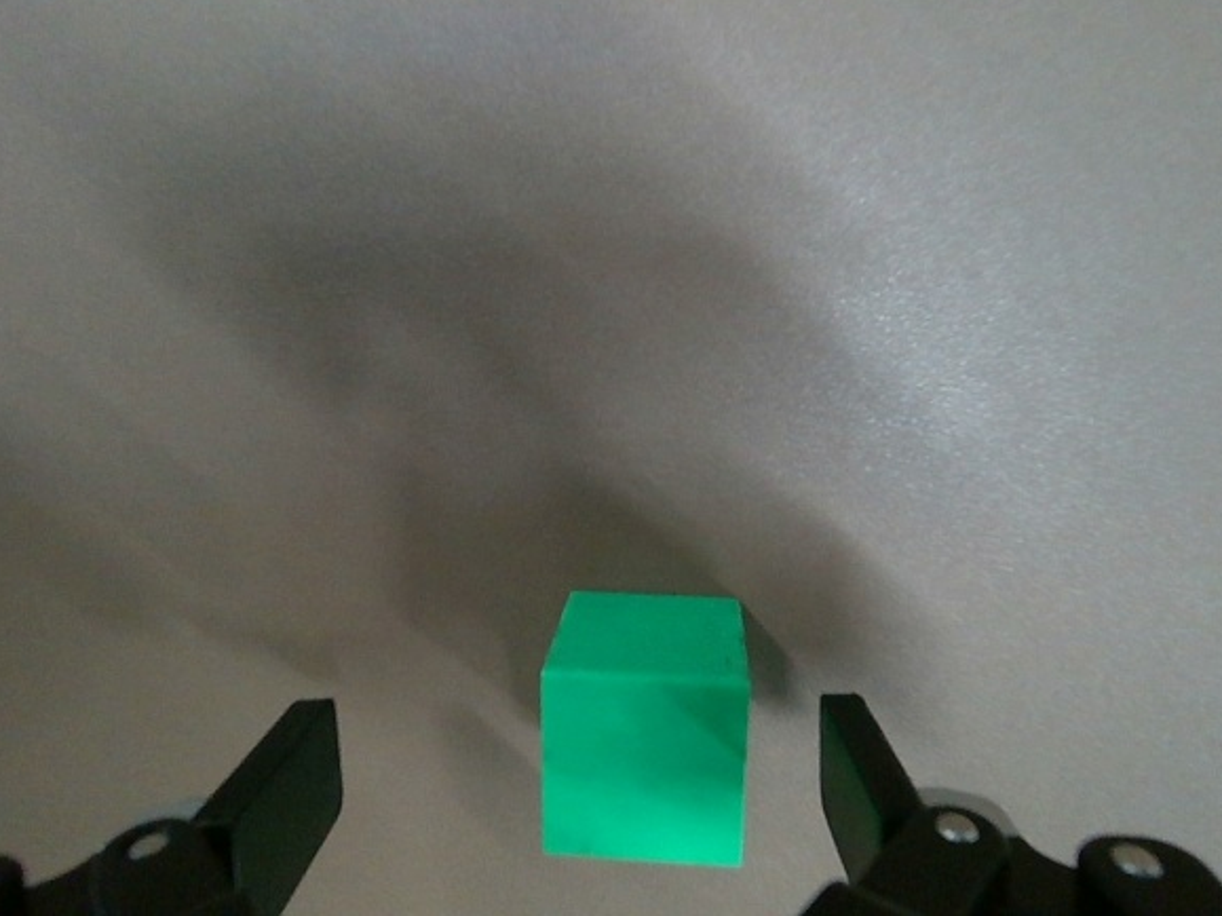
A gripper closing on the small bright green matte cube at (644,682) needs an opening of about 32 mm.
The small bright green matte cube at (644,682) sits 126 mm from the camera.
